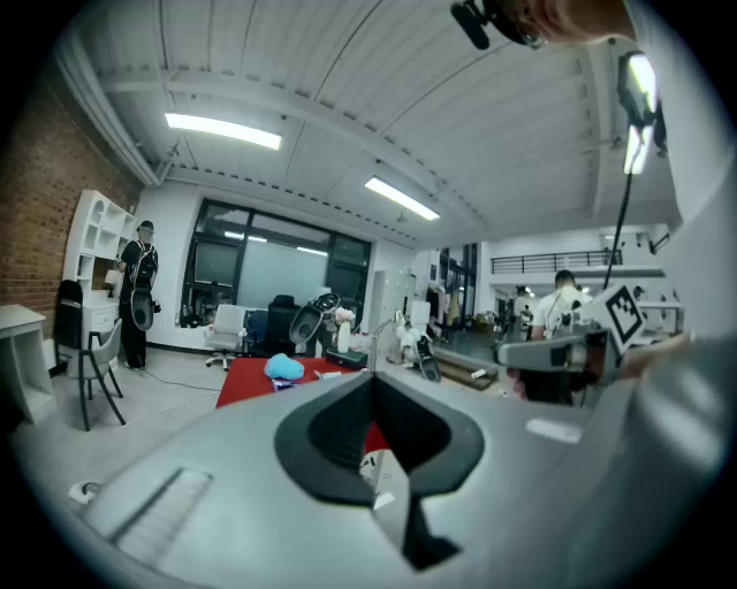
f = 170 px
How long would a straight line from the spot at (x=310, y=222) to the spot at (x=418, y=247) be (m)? The distance is about 2.70 m.
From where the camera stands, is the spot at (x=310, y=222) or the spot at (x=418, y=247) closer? The spot at (x=310, y=222) is closest.
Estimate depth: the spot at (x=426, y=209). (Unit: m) 2.21 m from the camera.
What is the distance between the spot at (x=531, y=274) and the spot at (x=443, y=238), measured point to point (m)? I get 5.29 m.
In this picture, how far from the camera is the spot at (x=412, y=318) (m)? About 3.75 m.
